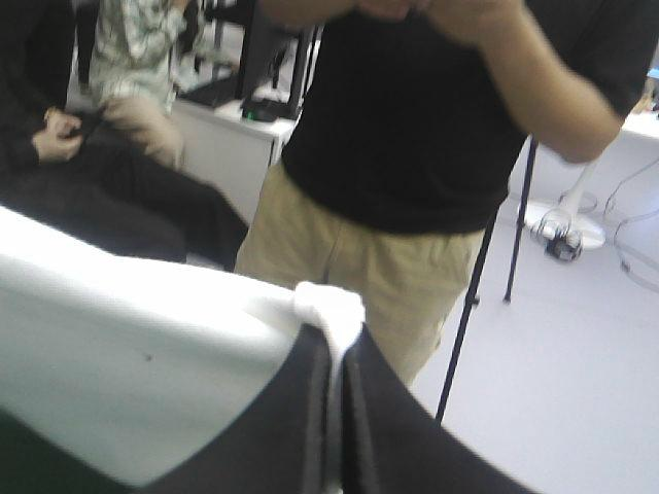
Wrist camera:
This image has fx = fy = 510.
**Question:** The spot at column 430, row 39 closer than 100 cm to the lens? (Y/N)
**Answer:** Y.

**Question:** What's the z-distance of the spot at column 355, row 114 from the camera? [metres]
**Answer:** 0.660 m.

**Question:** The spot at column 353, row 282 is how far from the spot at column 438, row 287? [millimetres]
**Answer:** roughly 125 mm

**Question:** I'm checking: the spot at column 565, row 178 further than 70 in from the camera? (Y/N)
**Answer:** Y.

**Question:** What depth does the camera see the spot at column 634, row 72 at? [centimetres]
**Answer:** Around 56.1 cm.

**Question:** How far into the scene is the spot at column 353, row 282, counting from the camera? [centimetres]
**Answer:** I'd estimate 76.7 cm.

